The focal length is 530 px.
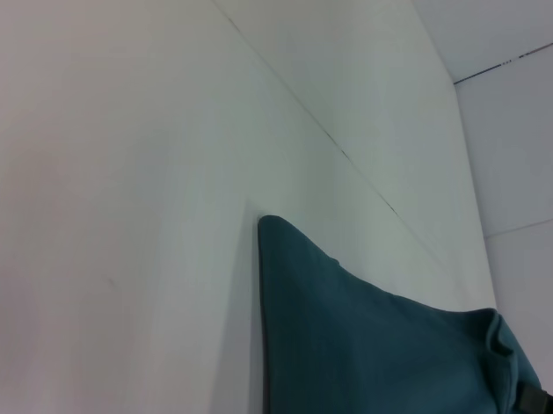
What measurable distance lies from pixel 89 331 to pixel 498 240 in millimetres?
881

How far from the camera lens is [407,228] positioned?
23.97 inches

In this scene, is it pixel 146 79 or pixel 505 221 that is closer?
pixel 146 79

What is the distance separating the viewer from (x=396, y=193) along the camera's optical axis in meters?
0.610

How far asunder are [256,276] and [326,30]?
33.9 centimetres

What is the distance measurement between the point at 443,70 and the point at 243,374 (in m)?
0.963

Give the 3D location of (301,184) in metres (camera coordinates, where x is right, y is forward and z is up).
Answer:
(0.019, 0.407, 0.017)

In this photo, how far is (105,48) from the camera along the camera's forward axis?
0.864 feet

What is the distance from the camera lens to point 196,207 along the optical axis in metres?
0.288

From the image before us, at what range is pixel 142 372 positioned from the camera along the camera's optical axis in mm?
225

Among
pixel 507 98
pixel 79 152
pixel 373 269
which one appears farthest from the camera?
pixel 507 98

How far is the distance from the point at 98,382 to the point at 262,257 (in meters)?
0.140

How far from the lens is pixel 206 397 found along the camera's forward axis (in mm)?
253

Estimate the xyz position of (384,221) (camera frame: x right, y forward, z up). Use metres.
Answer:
(0.110, 0.548, -0.015)

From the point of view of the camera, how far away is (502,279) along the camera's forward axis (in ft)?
3.039

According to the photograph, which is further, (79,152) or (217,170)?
(217,170)

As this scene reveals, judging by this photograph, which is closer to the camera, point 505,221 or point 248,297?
point 248,297

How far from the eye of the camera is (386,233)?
1.773 feet

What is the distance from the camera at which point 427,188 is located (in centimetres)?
74.1

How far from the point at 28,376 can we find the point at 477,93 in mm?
1084

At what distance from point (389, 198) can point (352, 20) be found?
0.230 m

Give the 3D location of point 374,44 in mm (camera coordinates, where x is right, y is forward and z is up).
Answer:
(130, 716, 215)

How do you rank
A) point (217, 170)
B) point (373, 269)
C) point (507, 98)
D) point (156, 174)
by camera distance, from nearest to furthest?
point (156, 174) < point (217, 170) < point (373, 269) < point (507, 98)
